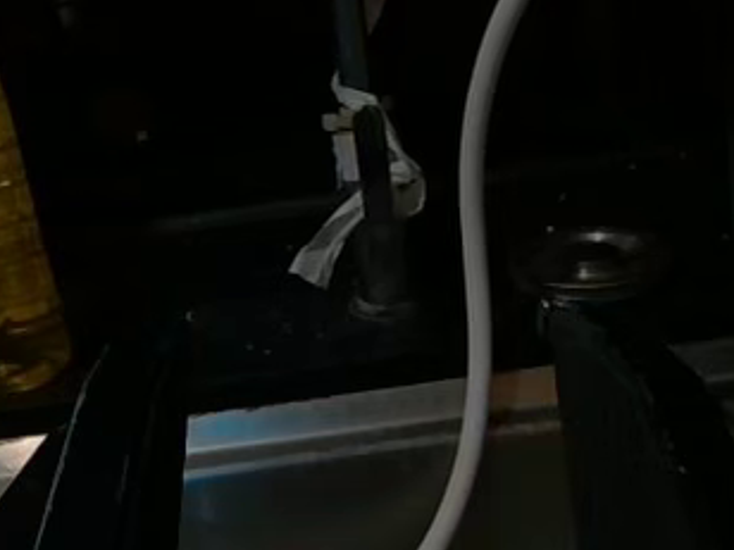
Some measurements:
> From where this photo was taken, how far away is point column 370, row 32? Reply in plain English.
The camera is separated from point column 370, row 32 by 18.8 inches.
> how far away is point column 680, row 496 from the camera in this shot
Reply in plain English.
Point column 680, row 496 sits 3.1 inches from the camera.
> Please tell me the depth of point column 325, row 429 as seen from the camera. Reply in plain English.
Measured from the camera, point column 325, row 429 is 17.5 inches away.
